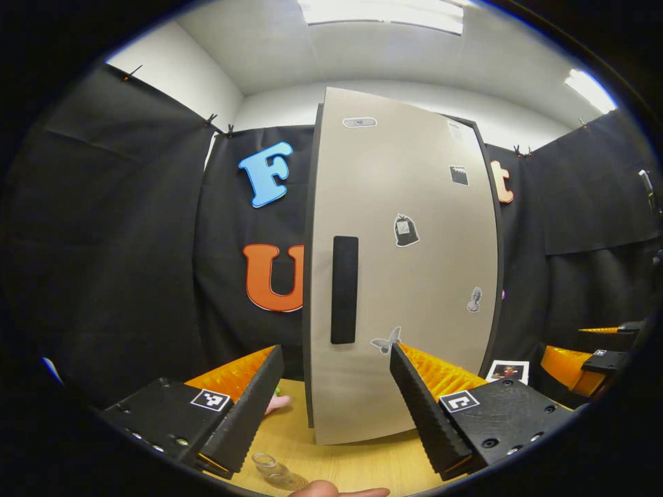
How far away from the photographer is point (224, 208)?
0.882 metres

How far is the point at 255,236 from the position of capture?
0.864m

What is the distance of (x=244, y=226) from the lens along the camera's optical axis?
0.877 meters

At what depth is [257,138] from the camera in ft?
3.116

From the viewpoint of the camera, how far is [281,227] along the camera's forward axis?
2.847 feet

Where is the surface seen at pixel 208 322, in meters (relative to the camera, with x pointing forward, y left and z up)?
(0.819, 0.544, -0.363)

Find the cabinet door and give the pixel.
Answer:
[409, 275]

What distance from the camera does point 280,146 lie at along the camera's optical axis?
93.4 cm

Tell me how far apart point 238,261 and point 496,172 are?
4.346 ft

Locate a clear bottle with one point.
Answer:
(273, 471)

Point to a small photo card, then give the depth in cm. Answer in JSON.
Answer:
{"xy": [507, 371], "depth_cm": 48.3}

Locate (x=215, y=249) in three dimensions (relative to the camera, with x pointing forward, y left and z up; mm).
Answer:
(852, 497, -4)

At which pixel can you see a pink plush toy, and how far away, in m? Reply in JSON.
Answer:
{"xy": [279, 402], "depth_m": 0.484}

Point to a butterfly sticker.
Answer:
[385, 342]

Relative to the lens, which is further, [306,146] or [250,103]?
[250,103]

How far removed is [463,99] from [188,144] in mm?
1672

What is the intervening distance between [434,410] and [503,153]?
1413 millimetres

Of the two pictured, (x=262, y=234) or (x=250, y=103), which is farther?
(x=250, y=103)

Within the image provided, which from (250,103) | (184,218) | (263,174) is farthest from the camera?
(250,103)

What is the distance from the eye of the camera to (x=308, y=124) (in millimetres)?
980

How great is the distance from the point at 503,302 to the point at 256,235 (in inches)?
45.08

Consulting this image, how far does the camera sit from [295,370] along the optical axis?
2.521 feet

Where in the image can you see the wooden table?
[352,466]
